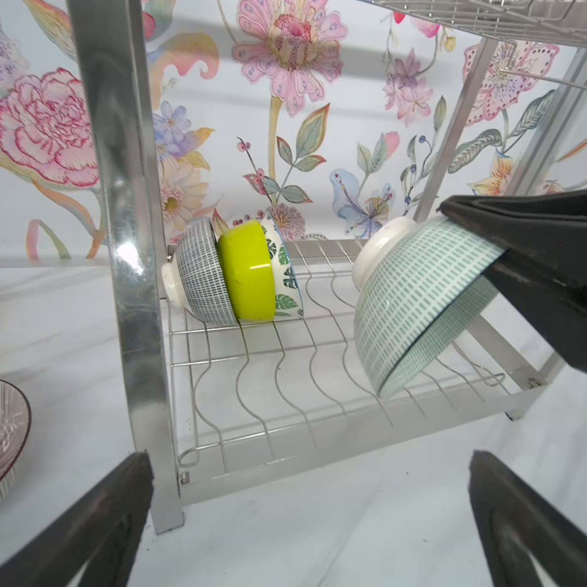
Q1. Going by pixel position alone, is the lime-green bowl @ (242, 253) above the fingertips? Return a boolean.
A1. true

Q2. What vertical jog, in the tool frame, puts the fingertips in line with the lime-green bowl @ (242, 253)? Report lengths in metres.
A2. down 0.034 m

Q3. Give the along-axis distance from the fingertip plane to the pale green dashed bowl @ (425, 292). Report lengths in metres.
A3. 0.056 m

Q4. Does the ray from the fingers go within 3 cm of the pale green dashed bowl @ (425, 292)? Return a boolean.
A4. false

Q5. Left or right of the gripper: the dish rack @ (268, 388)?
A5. left

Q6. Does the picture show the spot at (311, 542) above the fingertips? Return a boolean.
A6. false

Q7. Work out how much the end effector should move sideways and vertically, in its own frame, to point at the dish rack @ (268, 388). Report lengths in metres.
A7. left 0.043 m, then down 0.168 m

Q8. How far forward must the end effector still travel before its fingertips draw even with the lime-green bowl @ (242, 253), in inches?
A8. 9.9 in

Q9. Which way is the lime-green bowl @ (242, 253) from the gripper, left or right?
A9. left

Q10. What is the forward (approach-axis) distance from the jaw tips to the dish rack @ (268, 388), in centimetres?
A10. 21.6 cm

